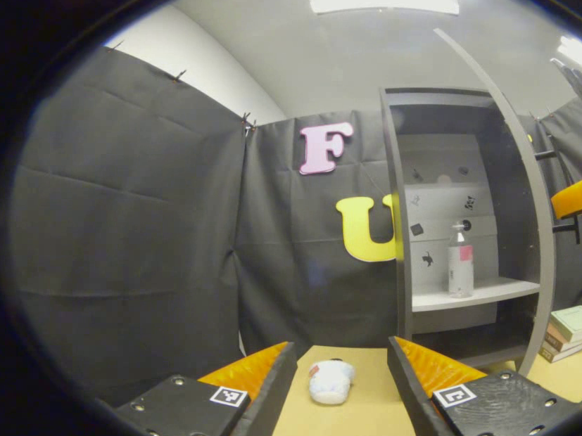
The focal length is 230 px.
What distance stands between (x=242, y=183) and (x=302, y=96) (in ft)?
8.01

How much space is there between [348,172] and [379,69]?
84.31 inches

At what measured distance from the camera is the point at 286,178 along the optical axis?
48.95 inches

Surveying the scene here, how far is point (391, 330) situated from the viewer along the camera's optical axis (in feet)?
2.79

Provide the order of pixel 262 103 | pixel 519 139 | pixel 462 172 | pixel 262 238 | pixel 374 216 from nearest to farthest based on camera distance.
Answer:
pixel 519 139, pixel 462 172, pixel 374 216, pixel 262 238, pixel 262 103

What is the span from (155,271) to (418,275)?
3.276ft

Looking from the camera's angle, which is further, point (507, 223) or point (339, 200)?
point (339, 200)

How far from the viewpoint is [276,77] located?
2.49 metres

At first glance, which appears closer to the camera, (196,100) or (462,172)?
(462,172)

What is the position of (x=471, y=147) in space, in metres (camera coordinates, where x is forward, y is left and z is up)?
(0.664, -0.717, 0.355)

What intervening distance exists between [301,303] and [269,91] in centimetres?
315.6

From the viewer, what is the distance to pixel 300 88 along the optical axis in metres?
2.72

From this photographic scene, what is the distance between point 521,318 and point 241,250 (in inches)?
50.46

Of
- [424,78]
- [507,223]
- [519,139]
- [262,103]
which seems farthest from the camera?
[262,103]

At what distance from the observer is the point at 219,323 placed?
3.064ft

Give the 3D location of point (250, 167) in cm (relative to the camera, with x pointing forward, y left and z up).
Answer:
(130.5, 25.2, 34.2)

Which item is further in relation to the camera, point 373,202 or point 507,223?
point 373,202

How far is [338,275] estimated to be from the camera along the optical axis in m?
1.00

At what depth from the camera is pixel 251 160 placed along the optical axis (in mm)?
1325

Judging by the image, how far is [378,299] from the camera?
0.91m

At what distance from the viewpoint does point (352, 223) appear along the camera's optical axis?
1033 millimetres

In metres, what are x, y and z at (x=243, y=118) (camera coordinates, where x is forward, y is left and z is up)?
(1.446, 0.373, 0.795)

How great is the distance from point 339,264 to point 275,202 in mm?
498
